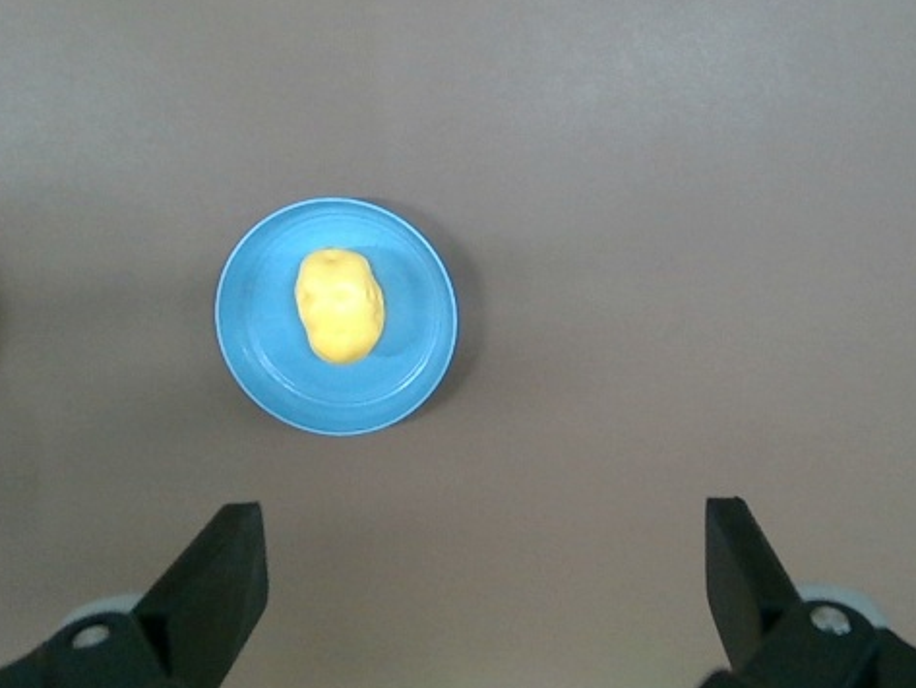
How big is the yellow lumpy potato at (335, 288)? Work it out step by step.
Real span ≈ 9.1 cm
Edges: (323, 250), (359, 359)
Apparent span = √((359 - 323)² + (359 - 250)²) = 115 px
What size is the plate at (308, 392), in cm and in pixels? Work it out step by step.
Real span ≈ 19.5 cm
Edges: (215, 316), (456, 316)
Apparent span = 456 - 215 = 241 px
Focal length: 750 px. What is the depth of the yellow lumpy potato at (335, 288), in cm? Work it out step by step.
Distance = focal length · real span / apparent span = 750 · 9.1 / 115 = 59.3 cm
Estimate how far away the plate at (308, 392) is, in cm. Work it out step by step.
Distance = focal length · real span / apparent span = 750 · 19.5 / 241 = 60.7 cm
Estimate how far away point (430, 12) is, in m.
0.600
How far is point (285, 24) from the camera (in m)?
0.602
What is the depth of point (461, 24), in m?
0.601
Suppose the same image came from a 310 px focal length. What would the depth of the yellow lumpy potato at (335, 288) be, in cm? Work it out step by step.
Distance = focal length · real span / apparent span = 310 · 9.1 / 115 = 24.5 cm
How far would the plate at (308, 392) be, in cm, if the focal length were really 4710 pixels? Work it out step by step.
Distance = focal length · real span / apparent span = 4710 · 19.5 / 241 = 381.1 cm
